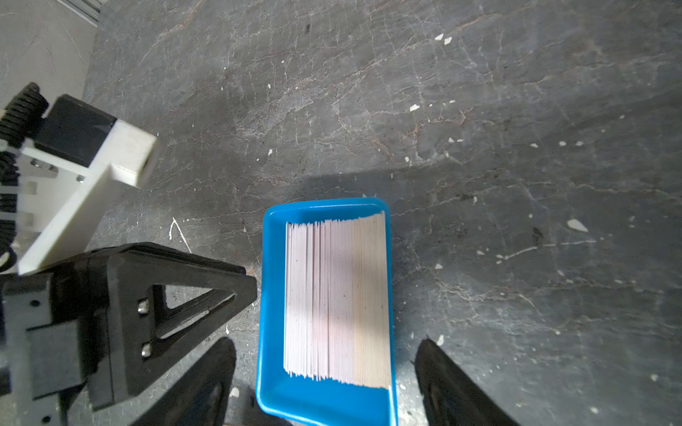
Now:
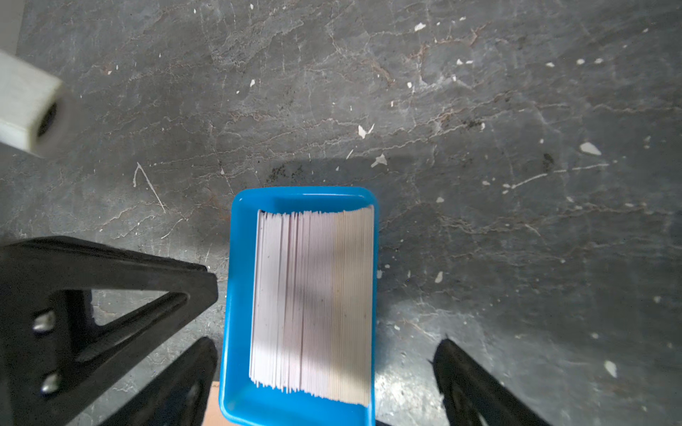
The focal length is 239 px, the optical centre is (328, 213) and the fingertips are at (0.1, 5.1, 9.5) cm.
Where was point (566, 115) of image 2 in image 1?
[551, 193]
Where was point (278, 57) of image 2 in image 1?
[292, 131]
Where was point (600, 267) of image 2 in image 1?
[594, 341]
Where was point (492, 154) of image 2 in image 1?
[484, 226]
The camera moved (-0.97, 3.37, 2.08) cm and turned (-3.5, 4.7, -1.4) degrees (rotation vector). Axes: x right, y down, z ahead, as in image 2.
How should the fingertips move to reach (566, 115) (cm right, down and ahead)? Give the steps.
Same point in image 1: (551, 193)
Lens distortion: small, but non-square pixels can throw off triangulation
Estimated depth ~ 13.5 cm
Right of the camera ~ 13.5 cm
Down from the camera ~ -5.2 cm
Offset = (right, down, depth) - fingertips = (13.5, -5.2, 13.5) - (0.1, 5.1, 9.5) = (13.4, -10.3, 4.0) cm
Would the fingertips close on that exact spot? no
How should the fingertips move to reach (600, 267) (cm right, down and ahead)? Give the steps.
Same point in image 1: (594, 341)
Lens distortion: small
Without the rotation = (594, 341) rotated by (3.5, -4.7, 1.4) degrees = (544, 319)
Shift in x = 544 - 600 = -56 px
Pixels from centre = 544 - 328 = 216 px
Depth = (focal length * move right - pixels from centre * move ahead) / shift = (239 * (-0.97) - 216 * 2.08) / (-56) = (-231.83 - 449.28) / (-56) = -681.11 / (-56) = 12.2 cm
Right of the camera ~ 13.9 cm
Down from the camera ~ 2.5 cm
Offset = (right, down, depth) - fingertips = (13.9, 2.5, 12.2) - (0.1, 5.1, 9.5) = (13.8, -2.6, 2.7) cm
Would the fingertips close on that exact spot? no
